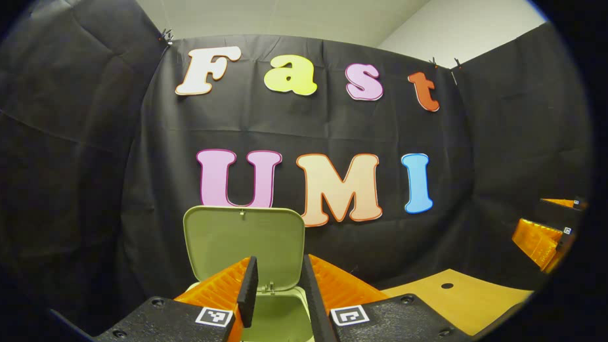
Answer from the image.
camera to pixel <234, 270> distance pls
(in centimetres) Answer: 12.7 centimeters
Which object lies further away from the lens, pixel <297, 136> or pixel <289, 226>? Answer: pixel <297, 136>
camera to pixel <155, 238> distance pls
(in centimetres) Answer: 61.2 centimeters
What depth would a depth sensor at the camera report for pixel <317, 213>? (in centimetres) Answer: 71.2 centimeters
Depth to pixel <185, 164>, please. (in centimetres) Answer: 65.8 centimeters
Distance of pixel <324, 207> from the lens? (in centimetres) Answer: 71.9 centimeters
